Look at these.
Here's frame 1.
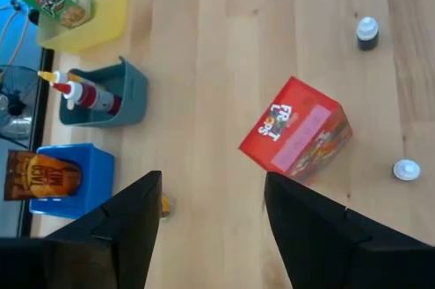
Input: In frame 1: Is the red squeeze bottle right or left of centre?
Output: Left
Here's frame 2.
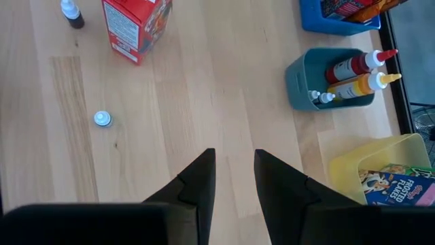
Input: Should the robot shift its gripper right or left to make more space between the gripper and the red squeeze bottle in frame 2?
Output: Left
